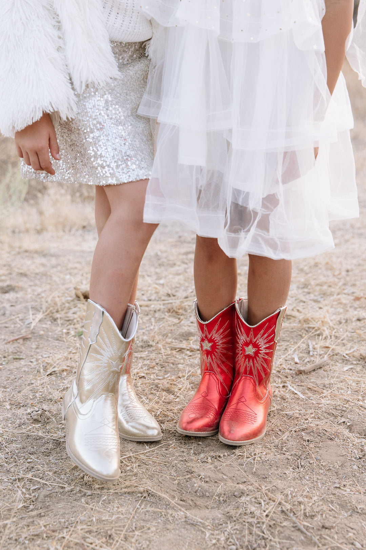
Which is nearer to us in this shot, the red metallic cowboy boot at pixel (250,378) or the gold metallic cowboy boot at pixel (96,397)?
gold metallic cowboy boot
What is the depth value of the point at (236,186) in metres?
0.938
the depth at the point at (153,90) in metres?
0.992
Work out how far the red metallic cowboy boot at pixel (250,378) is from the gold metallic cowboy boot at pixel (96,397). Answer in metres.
0.273
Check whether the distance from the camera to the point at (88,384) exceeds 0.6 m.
yes
